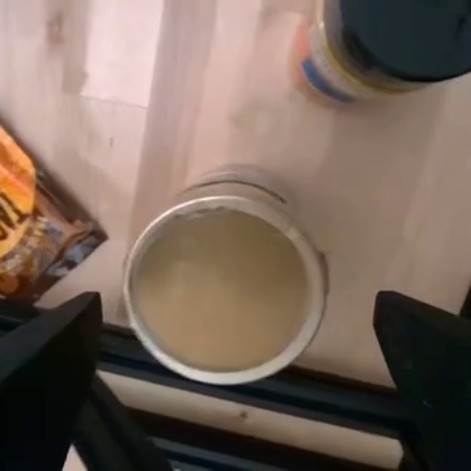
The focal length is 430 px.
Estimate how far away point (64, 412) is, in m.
0.085
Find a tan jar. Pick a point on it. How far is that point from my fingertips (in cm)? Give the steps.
Where the fingertips would meet: pixel (235, 313), depth ≈ 11.0 cm
Tan jar: pixel (224, 288), depth ≈ 12.2 cm
Forward = object depth − fingertip depth = 12.2 − 11.0 = 1.2 cm
Right of the fingertips ≈ -0.2 cm
Down from the fingertips ≈ -0.5 cm
Total distance = √(forward² + right² + down²) = √(1.2² + (-0.2)² + (-0.5)²) = 1.3 cm
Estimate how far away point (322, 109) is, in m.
0.208
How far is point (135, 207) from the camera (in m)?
0.233
